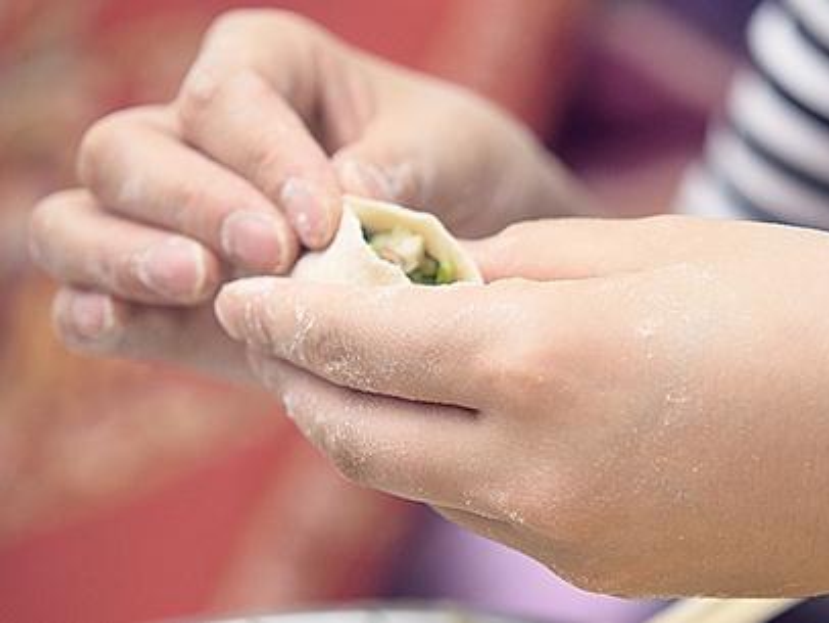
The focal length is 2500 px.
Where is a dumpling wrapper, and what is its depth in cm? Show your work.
Location: (368, 262)
Edges: (299, 260), (460, 246)
Apparent span = √((460 − 299)² + (260 − 246)²) = 162 px
Physical span ≈ 3.8 cm
Depth = focal length × physical span ÷ apparent span = 2500 × 3.8 ÷ 162 = 58.6 cm
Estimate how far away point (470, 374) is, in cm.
50.9
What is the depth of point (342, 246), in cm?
58.8
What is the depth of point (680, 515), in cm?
50.8
